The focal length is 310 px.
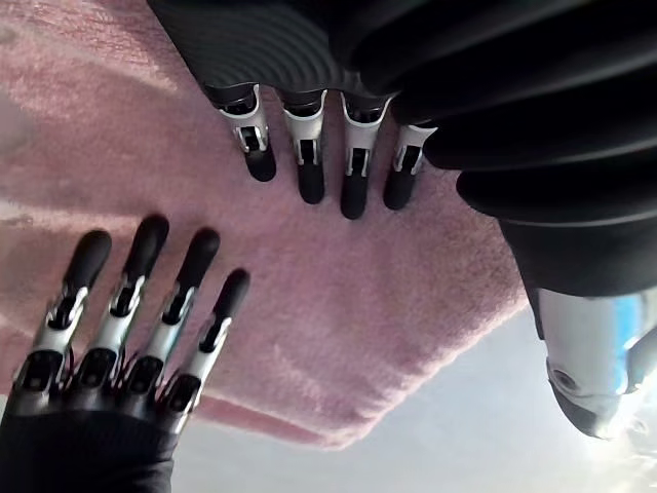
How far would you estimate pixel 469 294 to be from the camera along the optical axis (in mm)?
188

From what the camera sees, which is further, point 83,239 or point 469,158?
point 83,239

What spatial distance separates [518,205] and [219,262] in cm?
17.8

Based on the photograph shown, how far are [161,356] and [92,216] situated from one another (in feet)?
0.325

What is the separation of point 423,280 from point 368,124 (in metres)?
0.103

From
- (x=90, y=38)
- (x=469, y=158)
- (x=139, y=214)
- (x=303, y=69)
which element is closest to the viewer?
(x=469, y=158)

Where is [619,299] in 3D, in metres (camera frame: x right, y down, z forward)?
(0.064, 0.010, 0.070)

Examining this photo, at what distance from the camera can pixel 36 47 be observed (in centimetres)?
15.6

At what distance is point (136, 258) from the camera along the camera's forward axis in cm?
17.5

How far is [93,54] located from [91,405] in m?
0.176

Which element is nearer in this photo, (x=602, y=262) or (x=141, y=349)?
(x=602, y=262)

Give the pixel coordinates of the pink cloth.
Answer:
(339,308)

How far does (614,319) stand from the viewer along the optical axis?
76 mm

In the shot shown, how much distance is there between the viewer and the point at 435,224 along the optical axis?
0.184 m

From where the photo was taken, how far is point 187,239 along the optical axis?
19.4cm

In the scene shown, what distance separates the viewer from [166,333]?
173 millimetres

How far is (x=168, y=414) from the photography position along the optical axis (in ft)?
0.539

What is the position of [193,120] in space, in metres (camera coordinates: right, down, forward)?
(-0.080, -0.075, 0.174)
